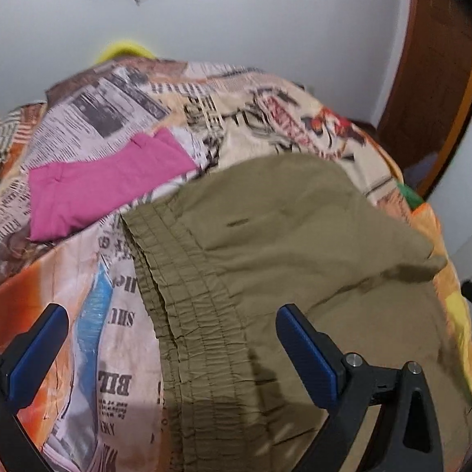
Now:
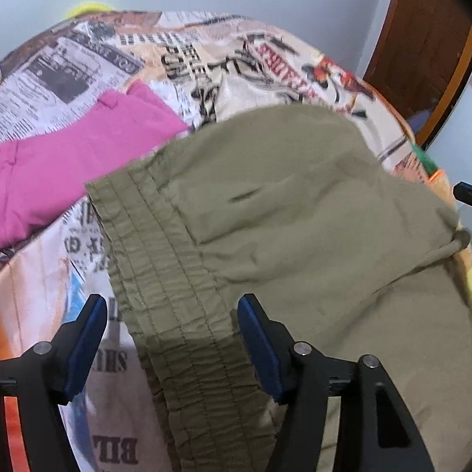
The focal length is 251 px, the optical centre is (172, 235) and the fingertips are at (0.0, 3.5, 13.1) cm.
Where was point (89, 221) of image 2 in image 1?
[118, 227]
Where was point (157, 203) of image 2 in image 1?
[174, 226]
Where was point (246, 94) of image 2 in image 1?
[244, 144]
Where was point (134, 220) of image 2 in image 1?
[157, 236]
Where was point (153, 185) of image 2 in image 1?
[171, 214]
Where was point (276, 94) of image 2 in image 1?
[269, 143]
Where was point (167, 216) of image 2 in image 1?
[181, 234]
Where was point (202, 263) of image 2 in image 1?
[206, 259]
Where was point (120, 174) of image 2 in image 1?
[146, 207]
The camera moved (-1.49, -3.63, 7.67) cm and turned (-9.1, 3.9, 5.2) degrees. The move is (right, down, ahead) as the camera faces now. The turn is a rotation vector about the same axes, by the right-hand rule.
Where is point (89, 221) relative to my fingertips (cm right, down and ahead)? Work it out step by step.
In image 1: (118, 227)
Lens distortion: small
With the camera's turn undone = (118, 227) rotated by (9.1, -3.9, -5.2) degrees = (96, 192)
Shift in y = 192 - 221 = -29 px
Pixels from centre = 192 - 235 = -43 px
Depth = (focal length * move down - pixels from centre * move ahead) / shift = (251 * (-3.63) - (-43) * 7.67) / (-29) = (-911.13 - (-329.81)) / (-29) = -581.32 / (-29) = 20.0 cm
Right of the camera ~ -6.9 cm
Down from the camera ~ -1.1 cm
Offset = (right, down, depth) - fingertips = (-6.9, -1.1, 20.0) - (0.0, 3.5, 13.1) = (-6.9, -4.6, 6.9) cm
Is that point where the fingertips would close? no
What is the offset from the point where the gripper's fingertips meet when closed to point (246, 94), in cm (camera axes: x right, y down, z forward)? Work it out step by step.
In image 1: (244, 144)
Lens distortion: too large to triangulate
Estimated depth ~ 24.3 cm
Right of the camera ~ 8.5 cm
Down from the camera ~ -15.9 cm
Offset = (right, down, depth) - fingertips = (8.5, -15.9, 24.3) - (0.0, 3.5, 13.1) = (8.5, -19.4, 11.2) cm
Is that point where the fingertips would close? no
